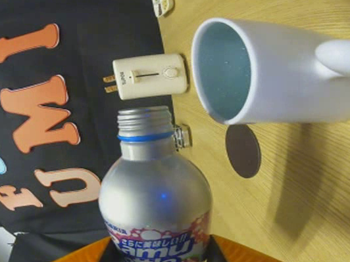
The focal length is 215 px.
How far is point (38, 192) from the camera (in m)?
1.062
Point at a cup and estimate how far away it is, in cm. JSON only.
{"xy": [278, 73], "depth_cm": 8.0}
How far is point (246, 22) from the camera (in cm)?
7.9
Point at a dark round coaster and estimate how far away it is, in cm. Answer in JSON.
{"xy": [243, 150], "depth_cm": 30.0}
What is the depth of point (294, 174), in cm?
19.6
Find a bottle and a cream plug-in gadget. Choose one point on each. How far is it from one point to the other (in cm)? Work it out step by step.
Bottle: at (154, 207), depth ≈ 10.3 cm
Cream plug-in gadget: at (148, 75), depth ≈ 42.9 cm
Difference across the image ≈ 24.3 cm
Depth difference = 42.9 - 10.3 = 32.6 cm
Distance = √(difference across the image² + depth difference²) = √(24.3² + 32.6²) = 40.7 cm
